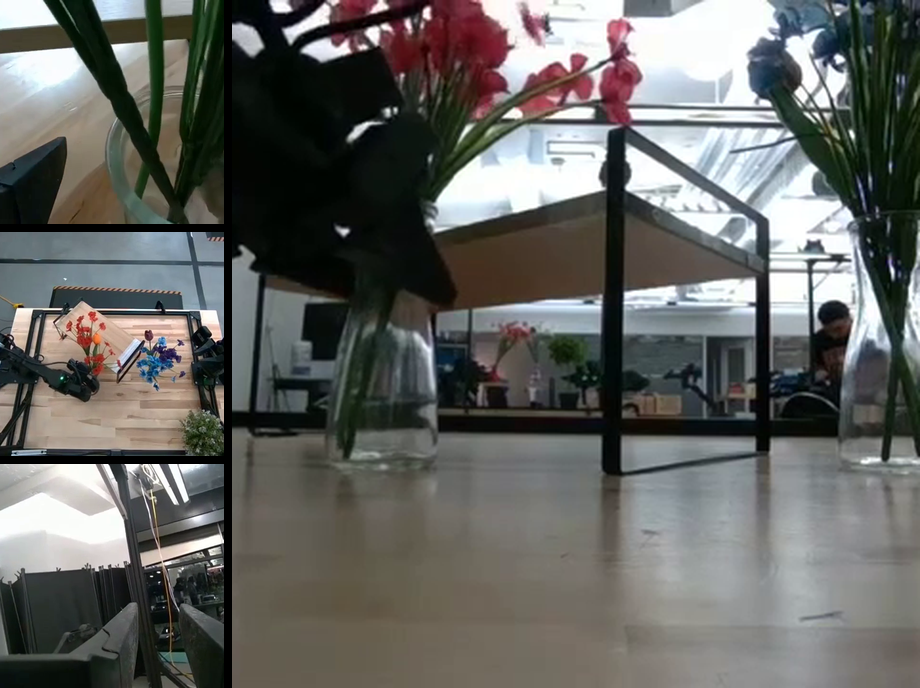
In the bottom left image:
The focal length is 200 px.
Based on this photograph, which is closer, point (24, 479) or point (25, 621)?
point (25, 621)

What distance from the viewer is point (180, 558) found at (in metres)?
3.680

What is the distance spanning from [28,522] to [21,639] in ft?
5.500

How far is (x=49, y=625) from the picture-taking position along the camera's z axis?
240.0 centimetres

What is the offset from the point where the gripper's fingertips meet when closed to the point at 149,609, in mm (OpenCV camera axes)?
(123, 115, 691)

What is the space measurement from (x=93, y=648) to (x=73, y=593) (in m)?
2.664

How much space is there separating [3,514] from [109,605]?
215.7 centimetres

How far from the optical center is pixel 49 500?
3.269 metres

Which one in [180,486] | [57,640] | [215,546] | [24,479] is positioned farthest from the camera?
[215,546]

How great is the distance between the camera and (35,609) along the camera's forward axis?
7.704ft

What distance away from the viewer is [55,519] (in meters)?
3.256

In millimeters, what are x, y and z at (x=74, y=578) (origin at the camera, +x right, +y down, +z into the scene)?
(-471, 37, 2757)

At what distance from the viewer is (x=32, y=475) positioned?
2999mm

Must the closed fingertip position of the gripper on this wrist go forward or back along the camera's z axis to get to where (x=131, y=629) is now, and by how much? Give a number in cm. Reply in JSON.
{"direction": "back", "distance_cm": 3.0}

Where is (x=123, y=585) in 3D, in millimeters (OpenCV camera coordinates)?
(194, 152, 3197)

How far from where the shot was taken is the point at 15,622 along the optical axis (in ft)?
8.781

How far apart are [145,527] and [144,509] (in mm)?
357

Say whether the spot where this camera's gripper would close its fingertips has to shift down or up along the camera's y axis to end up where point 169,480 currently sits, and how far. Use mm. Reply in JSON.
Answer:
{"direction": "up", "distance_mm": 1003}

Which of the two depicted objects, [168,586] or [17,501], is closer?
[17,501]

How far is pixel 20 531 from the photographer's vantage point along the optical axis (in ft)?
10.671

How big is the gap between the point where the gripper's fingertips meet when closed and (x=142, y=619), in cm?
71.6

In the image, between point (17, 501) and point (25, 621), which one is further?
point (17, 501)

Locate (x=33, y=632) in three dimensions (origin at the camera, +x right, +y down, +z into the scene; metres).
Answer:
(-0.816, 0.607, 2.285)

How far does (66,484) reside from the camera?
305.8cm

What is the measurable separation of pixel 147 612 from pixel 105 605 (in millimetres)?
2255

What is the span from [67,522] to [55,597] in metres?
1.419

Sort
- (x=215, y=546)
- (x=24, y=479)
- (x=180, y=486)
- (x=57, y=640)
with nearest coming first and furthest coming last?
(x=180, y=486)
(x=57, y=640)
(x=24, y=479)
(x=215, y=546)
